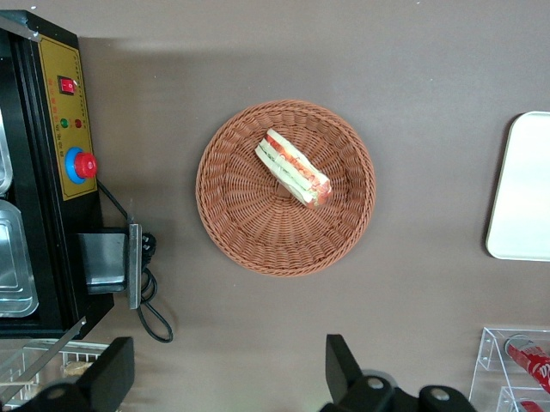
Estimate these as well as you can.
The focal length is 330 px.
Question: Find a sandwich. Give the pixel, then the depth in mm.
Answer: (293,168), 507 mm

